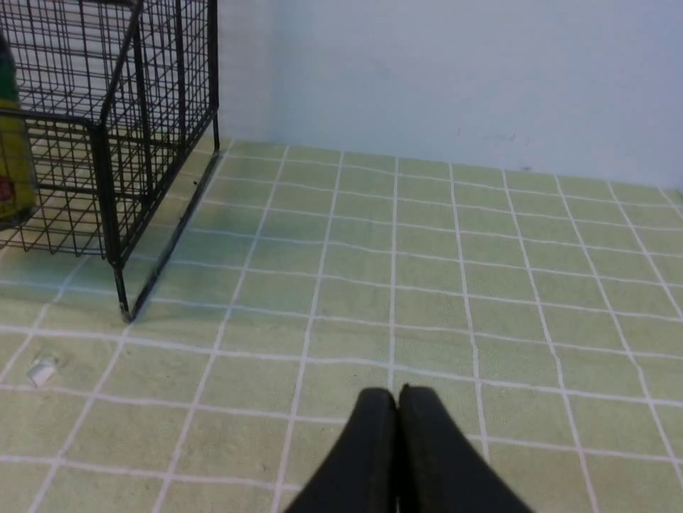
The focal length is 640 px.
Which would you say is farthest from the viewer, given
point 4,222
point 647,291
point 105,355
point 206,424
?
point 647,291

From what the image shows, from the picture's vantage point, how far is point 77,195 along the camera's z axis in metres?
0.455

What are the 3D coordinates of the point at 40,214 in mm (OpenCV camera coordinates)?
(-193, -27, 431)

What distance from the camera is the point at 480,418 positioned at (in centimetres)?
32.1

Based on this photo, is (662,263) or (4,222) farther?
(662,263)

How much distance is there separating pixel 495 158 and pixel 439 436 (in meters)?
0.499

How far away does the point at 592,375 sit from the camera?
0.353m

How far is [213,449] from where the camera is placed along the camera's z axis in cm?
29.3

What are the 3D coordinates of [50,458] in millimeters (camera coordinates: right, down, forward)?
(-124, 87, 284)

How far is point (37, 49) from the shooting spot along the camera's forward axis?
1.803 feet

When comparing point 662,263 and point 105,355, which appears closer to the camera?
point 105,355

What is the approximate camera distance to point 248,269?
40.9 cm

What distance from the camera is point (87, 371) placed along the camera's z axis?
12.88 inches

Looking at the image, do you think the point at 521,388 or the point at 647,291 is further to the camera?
the point at 647,291

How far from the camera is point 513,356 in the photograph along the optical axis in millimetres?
361

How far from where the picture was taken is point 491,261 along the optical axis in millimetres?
440

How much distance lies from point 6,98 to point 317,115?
26.2 cm

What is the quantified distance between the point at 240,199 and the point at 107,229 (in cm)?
16.4

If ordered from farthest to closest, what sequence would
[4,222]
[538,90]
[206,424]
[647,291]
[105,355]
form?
1. [538,90]
2. [647,291]
3. [4,222]
4. [105,355]
5. [206,424]

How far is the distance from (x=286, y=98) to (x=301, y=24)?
2.45 inches

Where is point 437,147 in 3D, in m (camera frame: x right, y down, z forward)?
(0.084, -0.095, 0.562)

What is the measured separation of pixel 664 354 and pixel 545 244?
12.1 cm

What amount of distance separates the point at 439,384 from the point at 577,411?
7.3cm
